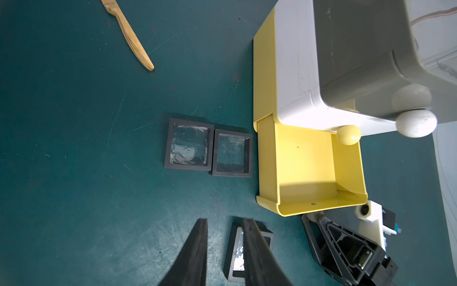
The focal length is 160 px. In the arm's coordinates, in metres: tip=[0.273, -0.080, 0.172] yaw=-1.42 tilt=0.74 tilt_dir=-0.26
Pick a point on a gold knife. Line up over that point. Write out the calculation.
Gold knife: pixel (134, 43)
Where the gripper would land: (190, 195)
Offset right in the picture ≈ -0.095 m
Offset up in the picture ≈ 0.215 m
Picture right, in the arm's axes = (cos(yaw), sin(yaw)) = (cos(-1.42), sin(-1.42)) = (0.150, -0.989)
Picture up, in the arm's axes = (-sin(yaw), cos(yaw)) = (0.989, 0.150)
Move = offset right × picture right + offset up × picture up = -0.095 × (0.150, -0.989) + 0.215 × (0.989, 0.150) = (0.198, 0.126) m
Goal = tip + move = (0.273, -0.080) + (0.198, 0.126) = (0.471, 0.046) m
Length of the move = √(0.198² + 0.126²) = 0.235 m
Lined up already (within 0.02 m)? 0.235 ≥ 0.02, so no
